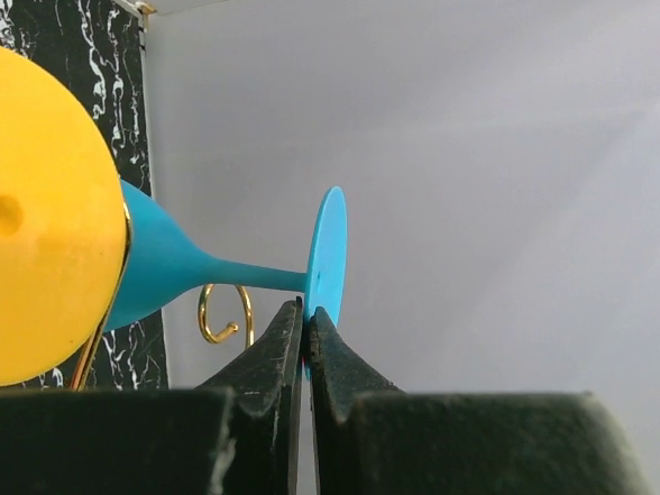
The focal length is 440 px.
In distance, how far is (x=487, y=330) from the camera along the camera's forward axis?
62.0 cm

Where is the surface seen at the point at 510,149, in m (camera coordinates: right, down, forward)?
(0.243, -0.132, 0.605)

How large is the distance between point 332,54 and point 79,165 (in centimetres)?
62.2

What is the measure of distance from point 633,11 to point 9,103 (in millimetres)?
712

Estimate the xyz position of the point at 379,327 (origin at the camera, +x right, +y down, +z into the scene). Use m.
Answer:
(0.074, 0.119, 0.658)

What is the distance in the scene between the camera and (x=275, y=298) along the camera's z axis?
699 mm

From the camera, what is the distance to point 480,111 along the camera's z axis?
0.62 meters

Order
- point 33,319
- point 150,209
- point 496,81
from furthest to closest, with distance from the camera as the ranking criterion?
point 496,81 → point 150,209 → point 33,319

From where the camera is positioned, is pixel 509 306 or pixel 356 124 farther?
pixel 356 124

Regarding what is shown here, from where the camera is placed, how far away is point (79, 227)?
4.54 inches

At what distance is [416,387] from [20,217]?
62.4 cm

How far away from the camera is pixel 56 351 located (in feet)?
0.34

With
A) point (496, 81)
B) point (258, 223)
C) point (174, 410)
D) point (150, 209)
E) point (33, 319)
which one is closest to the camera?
point (174, 410)

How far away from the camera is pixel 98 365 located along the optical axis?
21.98 inches

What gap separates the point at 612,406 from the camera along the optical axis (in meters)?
0.59

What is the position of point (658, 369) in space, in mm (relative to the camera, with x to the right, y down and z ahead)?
(419, 156, 570)

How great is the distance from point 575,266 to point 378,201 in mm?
275

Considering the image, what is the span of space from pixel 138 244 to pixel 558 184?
0.57 meters

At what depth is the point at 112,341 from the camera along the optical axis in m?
0.59

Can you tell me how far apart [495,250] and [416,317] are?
0.14 meters

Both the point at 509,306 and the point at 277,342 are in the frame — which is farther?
the point at 509,306

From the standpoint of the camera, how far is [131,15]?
67.2 cm

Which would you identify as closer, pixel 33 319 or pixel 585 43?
pixel 33 319
